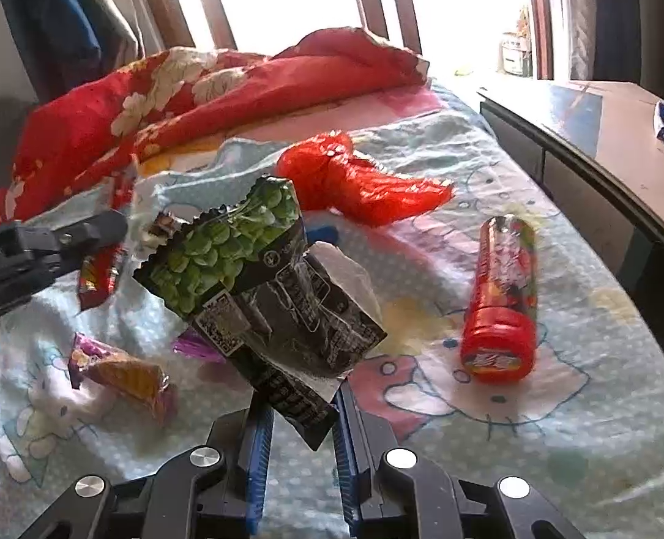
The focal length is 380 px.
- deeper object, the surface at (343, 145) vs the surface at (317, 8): the surface at (317, 8)
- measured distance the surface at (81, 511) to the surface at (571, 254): 25.1 cm
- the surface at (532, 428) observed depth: 12.7 cm
